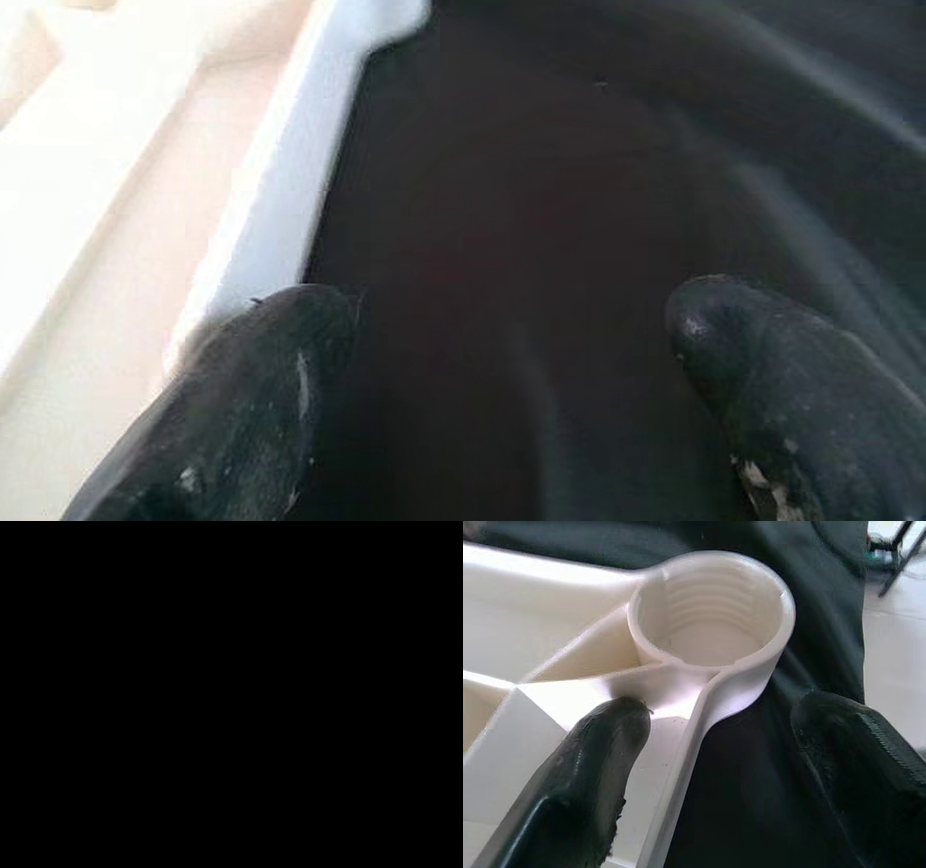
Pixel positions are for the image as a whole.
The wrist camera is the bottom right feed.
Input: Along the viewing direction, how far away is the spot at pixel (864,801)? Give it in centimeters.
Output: 6.5 centimeters
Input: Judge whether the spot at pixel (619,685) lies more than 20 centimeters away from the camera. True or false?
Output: false
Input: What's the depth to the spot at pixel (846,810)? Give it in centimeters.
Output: 7.2 centimeters
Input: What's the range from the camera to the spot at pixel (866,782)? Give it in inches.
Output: 2.5 inches
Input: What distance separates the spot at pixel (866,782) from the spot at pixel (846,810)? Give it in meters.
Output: 0.012 meters
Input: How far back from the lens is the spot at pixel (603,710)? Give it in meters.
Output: 0.077 meters
